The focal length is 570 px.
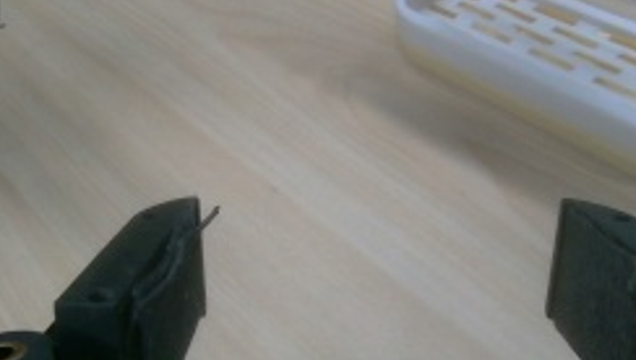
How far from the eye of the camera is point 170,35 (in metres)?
0.330

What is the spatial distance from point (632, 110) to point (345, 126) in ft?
0.381

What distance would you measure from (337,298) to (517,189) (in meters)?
0.084

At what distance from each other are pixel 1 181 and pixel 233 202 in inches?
4.90

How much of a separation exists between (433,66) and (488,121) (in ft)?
0.128

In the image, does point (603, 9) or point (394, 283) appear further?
point (603, 9)

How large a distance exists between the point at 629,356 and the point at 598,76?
18.8cm

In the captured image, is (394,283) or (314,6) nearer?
(394,283)

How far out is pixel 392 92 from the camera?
0.269 meters

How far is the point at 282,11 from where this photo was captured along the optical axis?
0.325 meters

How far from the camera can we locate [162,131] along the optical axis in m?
0.281

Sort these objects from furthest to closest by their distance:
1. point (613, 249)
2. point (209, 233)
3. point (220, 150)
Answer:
point (220, 150), point (209, 233), point (613, 249)

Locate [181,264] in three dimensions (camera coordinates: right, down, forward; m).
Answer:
(-0.020, 0.012, 0.082)

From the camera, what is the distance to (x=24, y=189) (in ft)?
0.895

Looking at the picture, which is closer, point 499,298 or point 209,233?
point 499,298

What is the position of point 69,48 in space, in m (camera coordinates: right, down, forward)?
(-0.148, -0.078, 0.341)

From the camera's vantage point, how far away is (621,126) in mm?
206

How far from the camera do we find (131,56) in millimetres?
325

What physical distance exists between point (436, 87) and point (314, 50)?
0.070 meters

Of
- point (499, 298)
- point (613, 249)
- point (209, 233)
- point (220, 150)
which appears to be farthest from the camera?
point (220, 150)

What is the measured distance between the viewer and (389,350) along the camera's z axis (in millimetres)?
192

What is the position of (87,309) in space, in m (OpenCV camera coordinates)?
(-0.026, 0.015, 0.065)

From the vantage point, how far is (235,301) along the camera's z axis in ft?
0.703
